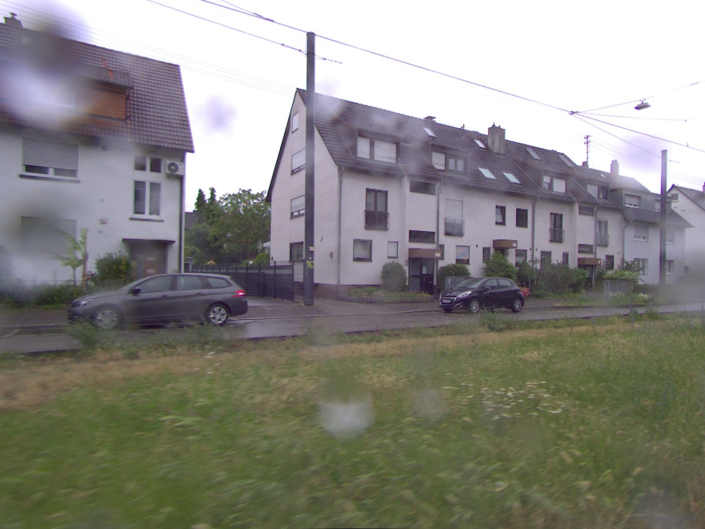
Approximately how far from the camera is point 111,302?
11331mm

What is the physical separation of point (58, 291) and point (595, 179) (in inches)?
1444

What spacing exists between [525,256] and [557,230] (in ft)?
13.4

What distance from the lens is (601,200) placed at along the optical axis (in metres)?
34.9

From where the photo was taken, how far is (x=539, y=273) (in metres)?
29.3

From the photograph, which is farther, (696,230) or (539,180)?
(696,230)

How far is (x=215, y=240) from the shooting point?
64316 mm

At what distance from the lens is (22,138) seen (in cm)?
1666

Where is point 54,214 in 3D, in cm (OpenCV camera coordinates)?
(-1157, -185, 1706)

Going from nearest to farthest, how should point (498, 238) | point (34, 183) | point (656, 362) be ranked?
point (656, 362), point (34, 183), point (498, 238)

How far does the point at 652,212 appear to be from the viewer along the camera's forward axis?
38673mm

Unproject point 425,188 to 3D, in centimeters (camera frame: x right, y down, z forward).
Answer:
(434, -431, 2559)

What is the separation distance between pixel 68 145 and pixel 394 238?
16.0 meters

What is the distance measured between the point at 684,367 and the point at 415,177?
2047 cm

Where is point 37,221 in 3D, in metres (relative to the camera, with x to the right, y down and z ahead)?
(-12.08, -1.56, 16.85)

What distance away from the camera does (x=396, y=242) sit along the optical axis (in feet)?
82.2

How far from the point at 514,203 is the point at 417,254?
9.41 m

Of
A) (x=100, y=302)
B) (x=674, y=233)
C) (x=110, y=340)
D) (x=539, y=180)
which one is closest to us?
(x=110, y=340)

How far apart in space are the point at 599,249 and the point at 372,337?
3241 centimetres

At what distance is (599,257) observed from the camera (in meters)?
34.1

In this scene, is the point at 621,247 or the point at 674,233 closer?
the point at 621,247

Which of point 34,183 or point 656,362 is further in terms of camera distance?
point 34,183

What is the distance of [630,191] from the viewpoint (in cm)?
3848
